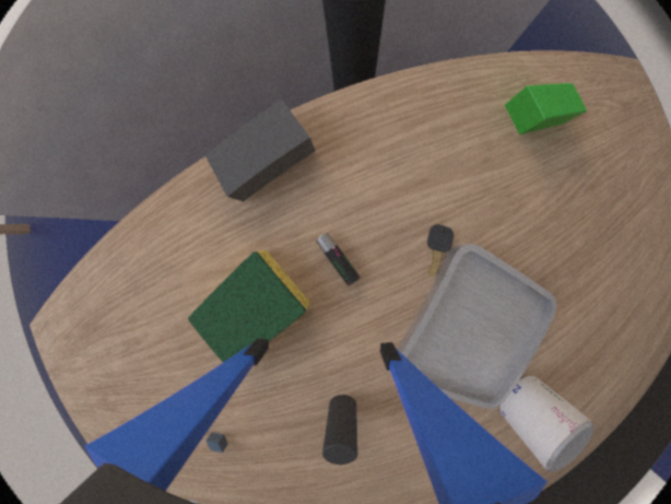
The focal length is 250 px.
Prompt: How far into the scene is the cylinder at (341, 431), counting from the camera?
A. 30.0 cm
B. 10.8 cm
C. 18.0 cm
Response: C

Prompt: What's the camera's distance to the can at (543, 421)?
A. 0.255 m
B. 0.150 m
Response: B

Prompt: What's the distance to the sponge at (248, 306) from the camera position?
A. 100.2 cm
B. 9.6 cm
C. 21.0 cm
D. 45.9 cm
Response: C

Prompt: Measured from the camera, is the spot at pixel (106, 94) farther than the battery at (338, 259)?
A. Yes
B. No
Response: A

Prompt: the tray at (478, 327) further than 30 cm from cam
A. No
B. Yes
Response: A

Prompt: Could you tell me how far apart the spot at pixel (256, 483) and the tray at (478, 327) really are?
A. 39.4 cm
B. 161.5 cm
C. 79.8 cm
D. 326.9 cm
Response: A

